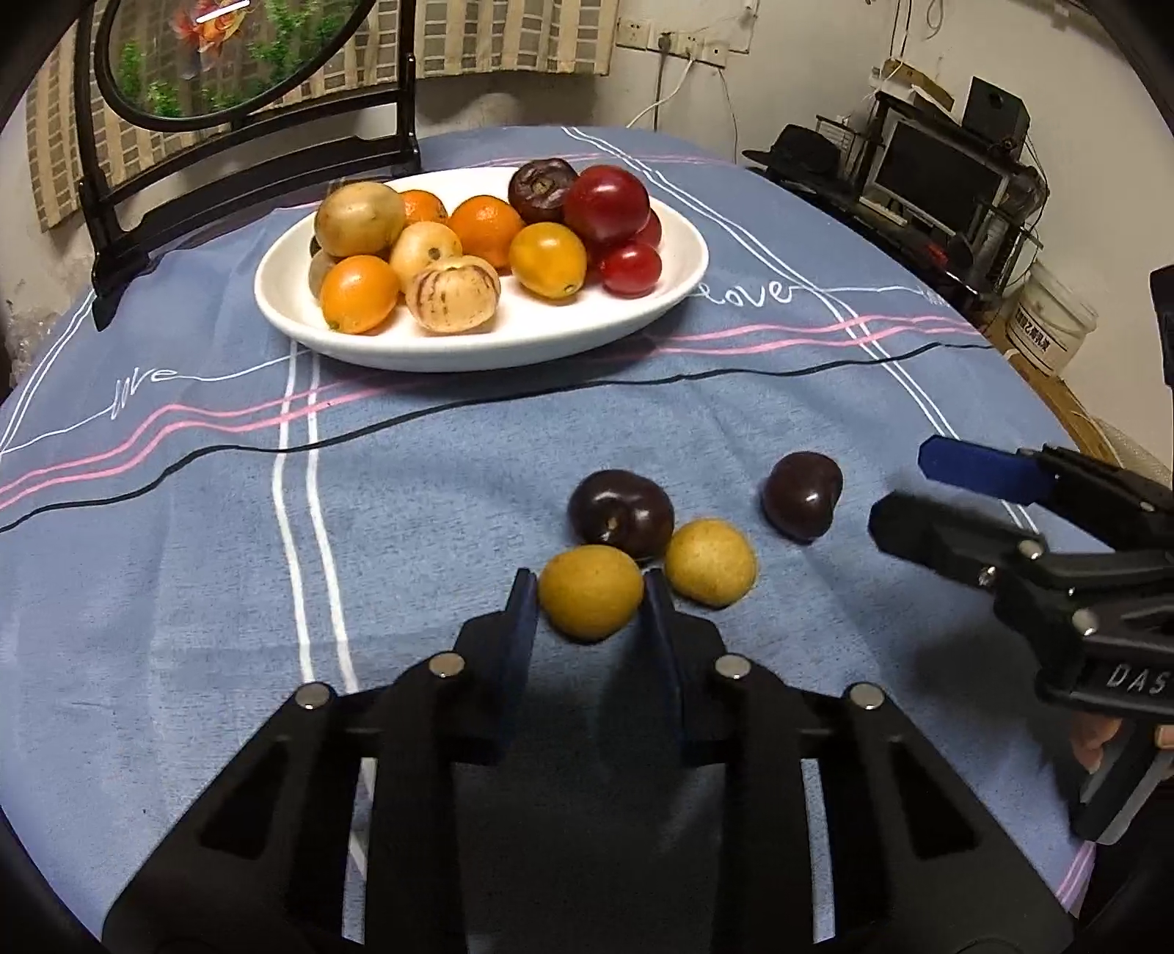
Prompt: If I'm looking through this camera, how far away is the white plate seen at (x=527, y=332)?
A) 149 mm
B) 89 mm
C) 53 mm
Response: A

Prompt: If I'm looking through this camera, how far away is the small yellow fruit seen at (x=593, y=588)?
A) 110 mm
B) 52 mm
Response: A

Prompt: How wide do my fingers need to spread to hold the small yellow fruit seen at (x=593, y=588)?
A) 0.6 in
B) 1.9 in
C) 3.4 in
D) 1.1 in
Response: D

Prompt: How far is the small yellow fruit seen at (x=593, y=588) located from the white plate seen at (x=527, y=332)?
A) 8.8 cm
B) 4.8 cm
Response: A

